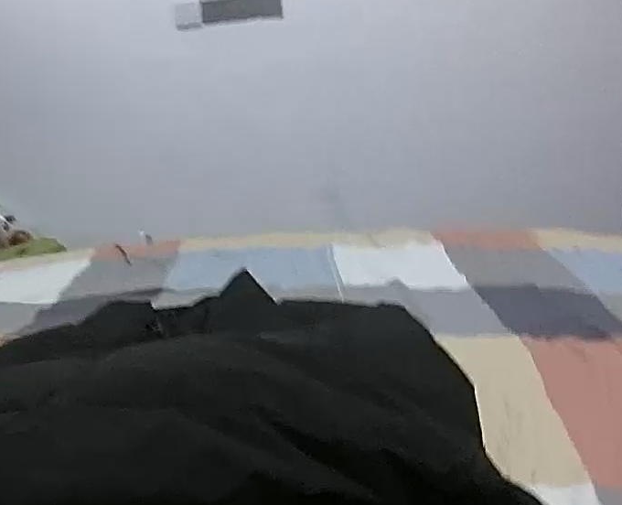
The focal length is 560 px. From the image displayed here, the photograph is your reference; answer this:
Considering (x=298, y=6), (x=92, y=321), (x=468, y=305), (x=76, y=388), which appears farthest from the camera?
(x=298, y=6)

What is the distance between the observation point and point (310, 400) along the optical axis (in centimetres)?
33.6

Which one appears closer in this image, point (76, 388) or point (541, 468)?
point (76, 388)

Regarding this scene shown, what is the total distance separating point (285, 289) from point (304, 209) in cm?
119.9

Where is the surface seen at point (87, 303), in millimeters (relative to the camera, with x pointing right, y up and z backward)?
(-318, -65, -758)

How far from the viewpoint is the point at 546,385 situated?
1.631 ft

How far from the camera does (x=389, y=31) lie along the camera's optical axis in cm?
176.0

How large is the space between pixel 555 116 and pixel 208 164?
1219mm

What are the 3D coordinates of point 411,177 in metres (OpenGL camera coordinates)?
(0.343, 0.266, -1.900)

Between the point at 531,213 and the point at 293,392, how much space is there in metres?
1.795

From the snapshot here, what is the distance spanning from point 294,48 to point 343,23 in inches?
7.21

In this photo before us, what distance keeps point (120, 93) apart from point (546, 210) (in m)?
1.521

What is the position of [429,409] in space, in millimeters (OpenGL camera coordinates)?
(80, -99, -355)

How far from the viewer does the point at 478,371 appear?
526mm

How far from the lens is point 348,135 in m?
1.863

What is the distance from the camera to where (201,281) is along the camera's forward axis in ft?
2.651

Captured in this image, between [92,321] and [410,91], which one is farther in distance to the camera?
[410,91]

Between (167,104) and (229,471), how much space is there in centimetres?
171.0

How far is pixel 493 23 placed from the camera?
1.738 m

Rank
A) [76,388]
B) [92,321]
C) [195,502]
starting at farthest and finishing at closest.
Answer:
[92,321] > [76,388] > [195,502]

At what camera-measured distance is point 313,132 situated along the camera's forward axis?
1.859 metres

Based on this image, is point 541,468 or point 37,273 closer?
point 541,468

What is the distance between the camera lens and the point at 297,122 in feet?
6.067
